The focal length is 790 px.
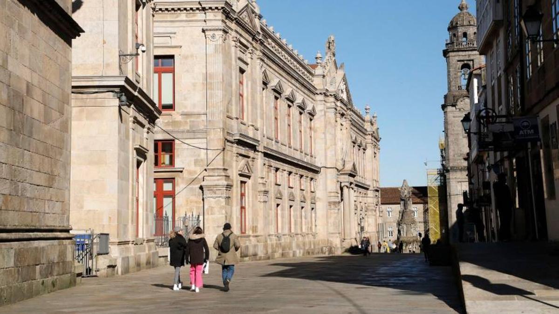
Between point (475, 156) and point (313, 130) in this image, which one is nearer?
point (475, 156)

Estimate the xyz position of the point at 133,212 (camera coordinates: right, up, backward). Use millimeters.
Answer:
(-4669, -1778, -25297)

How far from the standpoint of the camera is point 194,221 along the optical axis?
113 ft

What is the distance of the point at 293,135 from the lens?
5125 cm

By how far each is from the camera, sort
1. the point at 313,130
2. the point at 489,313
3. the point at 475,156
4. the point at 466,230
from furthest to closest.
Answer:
the point at 313,130
the point at 475,156
the point at 466,230
the point at 489,313

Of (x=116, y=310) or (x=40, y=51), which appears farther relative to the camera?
(x=40, y=51)

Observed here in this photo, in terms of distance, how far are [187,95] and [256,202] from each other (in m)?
7.66

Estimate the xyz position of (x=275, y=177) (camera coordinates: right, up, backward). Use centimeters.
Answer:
(-26, -120, -4600)

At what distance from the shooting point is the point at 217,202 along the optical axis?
34938mm

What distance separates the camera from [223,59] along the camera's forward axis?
36188 mm

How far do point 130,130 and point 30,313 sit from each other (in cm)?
1233

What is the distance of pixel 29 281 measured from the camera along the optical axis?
1548cm

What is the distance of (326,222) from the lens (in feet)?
188

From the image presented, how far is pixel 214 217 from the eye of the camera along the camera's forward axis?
34.9 metres

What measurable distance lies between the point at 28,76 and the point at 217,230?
1970 centimetres

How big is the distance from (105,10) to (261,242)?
20098 mm

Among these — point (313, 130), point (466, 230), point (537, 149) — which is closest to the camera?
point (537, 149)

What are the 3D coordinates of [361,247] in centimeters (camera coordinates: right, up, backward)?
(659, -732, -6356)

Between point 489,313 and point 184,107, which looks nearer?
point 489,313

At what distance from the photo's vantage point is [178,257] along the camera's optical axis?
18016mm

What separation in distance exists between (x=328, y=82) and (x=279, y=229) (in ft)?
56.6

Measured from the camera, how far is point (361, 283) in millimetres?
19891

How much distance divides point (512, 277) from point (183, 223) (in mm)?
21536
